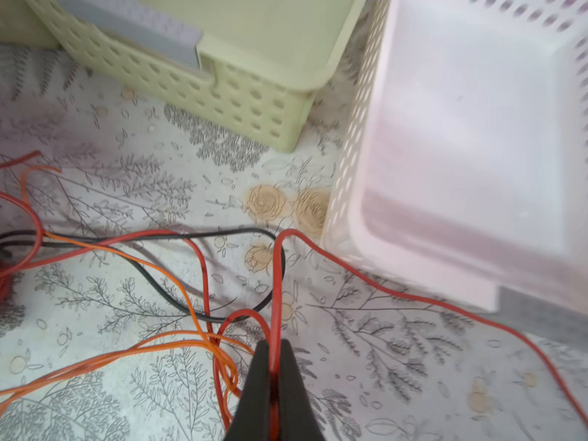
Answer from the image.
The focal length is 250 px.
Query: Is it the spot at pixel 194,177 or the spot at pixel 530,321 that's closer to the camera?
Result: Pretty sure it's the spot at pixel 530,321.
Query: Give an estimate of the distance between the spot at pixel 527,24 and the spot at pixel 47,216.
Result: About 17.7 inches, straight-line.
Query: From the spot at pixel 530,321, how far is the spot at pixel 469,191?
Result: approx 5.3 inches
Query: Let me know the depth of the spot at pixel 527,24.
Result: I'd estimate 10.2 inches.
Query: How far away from the viewer does the spot at pixel 56,66 sit?
Result: 7.3 inches or so.
Query: Judging by depth only, is the spot at pixel 47,216 nearer to the viewer than the spot at pixel 469,191? Answer yes or no.
Result: Yes.
Query: What is the direct line distance between the spot at pixel 349,307 and the spot at pixel 56,66?
Result: Approximately 11.5 inches.
Query: Say the depth of the spot at pixel 349,307.
Result: 7.0 inches or so.
